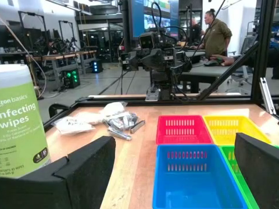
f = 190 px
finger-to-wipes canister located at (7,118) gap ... 343 mm
